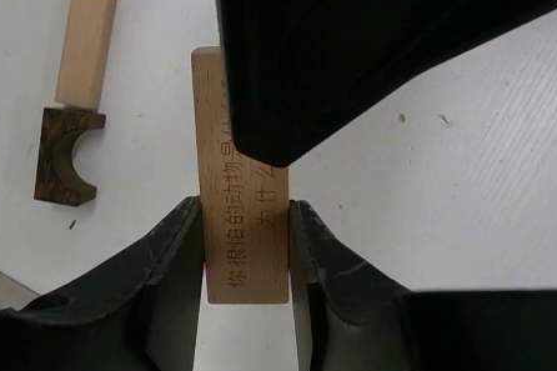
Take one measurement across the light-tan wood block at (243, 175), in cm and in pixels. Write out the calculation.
Physical size ≈ 2.4 cm
Edges: (200, 178), (287, 172)
Size in pixels = √((287 - 200)² + (178 - 172)²) = 87 px
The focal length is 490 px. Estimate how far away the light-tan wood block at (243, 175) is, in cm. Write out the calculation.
Depth = focal length · physical size / size in pixels = 490 · 2.4 / 87 = 13.5 cm
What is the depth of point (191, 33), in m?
0.321
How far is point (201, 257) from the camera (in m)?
0.096
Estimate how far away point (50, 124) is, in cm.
30.3
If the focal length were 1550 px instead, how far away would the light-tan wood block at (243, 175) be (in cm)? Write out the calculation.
Depth = focal length · physical size / size in pixels = 1550 · 2.4 / 87 = 42.8 cm
